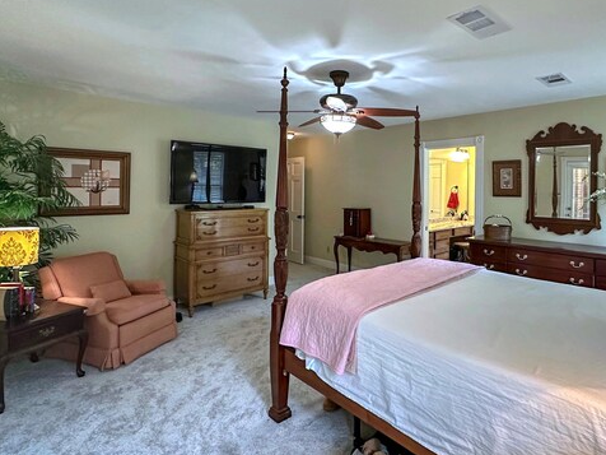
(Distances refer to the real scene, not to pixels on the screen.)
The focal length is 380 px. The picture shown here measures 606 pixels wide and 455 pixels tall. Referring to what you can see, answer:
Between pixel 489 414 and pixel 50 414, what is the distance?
2.73m

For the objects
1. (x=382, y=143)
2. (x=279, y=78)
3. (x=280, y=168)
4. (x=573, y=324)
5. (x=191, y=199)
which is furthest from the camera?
(x=382, y=143)

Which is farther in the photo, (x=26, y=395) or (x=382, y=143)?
(x=382, y=143)

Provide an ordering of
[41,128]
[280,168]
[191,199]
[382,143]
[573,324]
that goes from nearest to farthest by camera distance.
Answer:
[573,324] → [280,168] → [41,128] → [191,199] → [382,143]

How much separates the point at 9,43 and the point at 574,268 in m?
5.04

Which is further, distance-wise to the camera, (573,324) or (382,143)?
(382,143)

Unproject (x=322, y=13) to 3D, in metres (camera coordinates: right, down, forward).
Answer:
(0.12, -1.24, 2.21)

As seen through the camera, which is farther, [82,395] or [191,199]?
[191,199]

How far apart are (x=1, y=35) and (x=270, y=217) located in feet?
11.6

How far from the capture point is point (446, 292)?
228 cm

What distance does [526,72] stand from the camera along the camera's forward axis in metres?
3.03

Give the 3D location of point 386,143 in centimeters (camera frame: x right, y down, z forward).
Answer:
(132, -132, 586)

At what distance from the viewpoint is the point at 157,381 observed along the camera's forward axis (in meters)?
3.07

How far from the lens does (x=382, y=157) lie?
19.5ft

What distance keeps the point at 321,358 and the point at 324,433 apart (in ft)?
2.01

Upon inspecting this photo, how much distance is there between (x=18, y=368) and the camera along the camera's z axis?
3.38 m

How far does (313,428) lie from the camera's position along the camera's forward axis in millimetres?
2377

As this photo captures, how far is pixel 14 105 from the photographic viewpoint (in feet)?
13.2

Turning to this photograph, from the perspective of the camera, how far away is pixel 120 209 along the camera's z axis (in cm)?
462

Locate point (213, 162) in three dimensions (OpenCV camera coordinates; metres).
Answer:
(-1.14, -0.85, 5.13)

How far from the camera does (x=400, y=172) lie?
569 cm

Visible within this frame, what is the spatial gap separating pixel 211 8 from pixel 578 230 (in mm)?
4099

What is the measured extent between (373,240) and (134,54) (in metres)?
3.85
